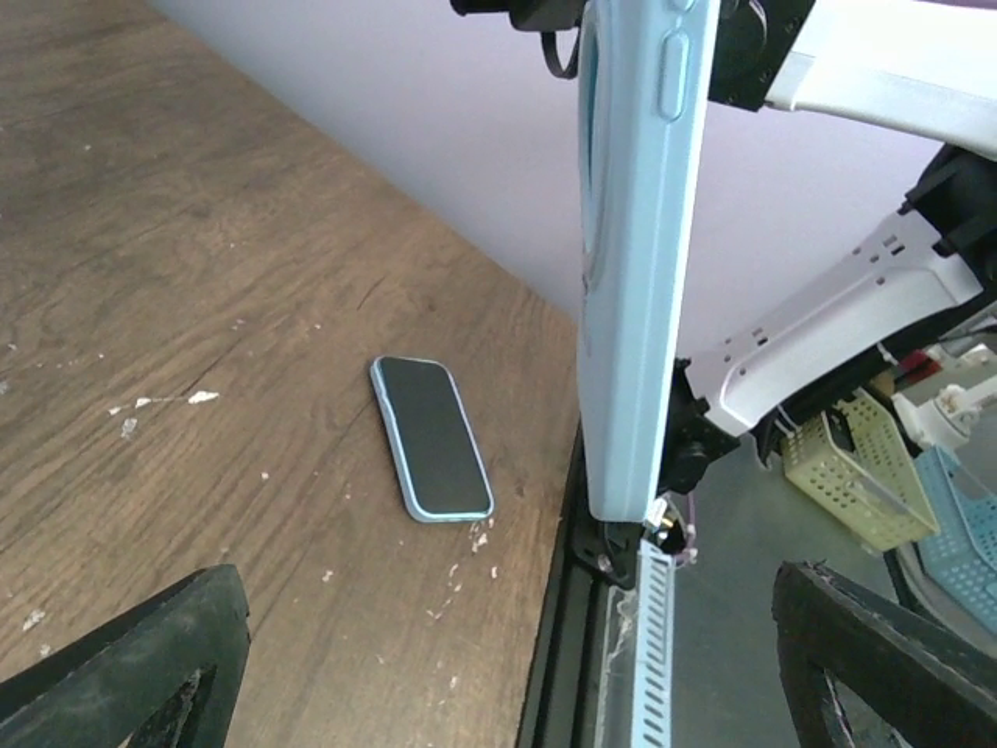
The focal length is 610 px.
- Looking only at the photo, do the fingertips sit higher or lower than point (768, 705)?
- In the photo, the fingertips appear higher than point (768, 705).
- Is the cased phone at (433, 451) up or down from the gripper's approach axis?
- Shift down.
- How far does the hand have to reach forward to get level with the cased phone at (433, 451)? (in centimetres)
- About 34.4 centimetres along the axis.
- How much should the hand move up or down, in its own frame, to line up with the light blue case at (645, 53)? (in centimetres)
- It's 7.7 centimetres up in the gripper's frame.
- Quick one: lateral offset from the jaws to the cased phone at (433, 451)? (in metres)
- 0.057 metres left, roughly.
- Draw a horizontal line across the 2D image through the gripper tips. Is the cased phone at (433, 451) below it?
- No.
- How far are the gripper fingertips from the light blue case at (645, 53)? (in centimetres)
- About 8.4 centimetres straight-line.
